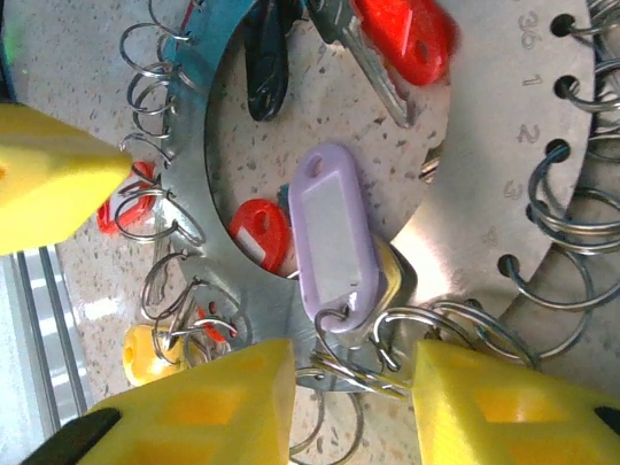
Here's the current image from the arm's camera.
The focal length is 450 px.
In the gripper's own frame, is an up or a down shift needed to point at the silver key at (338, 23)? up
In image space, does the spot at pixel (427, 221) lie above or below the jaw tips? above
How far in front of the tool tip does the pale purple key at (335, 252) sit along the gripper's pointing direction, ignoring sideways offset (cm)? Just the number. 2.3
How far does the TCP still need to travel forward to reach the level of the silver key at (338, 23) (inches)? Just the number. 2.2
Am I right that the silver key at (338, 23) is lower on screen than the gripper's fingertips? no
